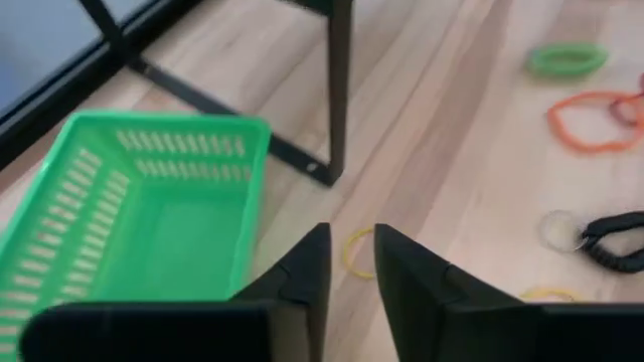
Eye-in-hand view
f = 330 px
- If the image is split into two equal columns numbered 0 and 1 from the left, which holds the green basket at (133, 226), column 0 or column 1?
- Column 0
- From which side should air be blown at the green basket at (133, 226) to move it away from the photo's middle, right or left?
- Right
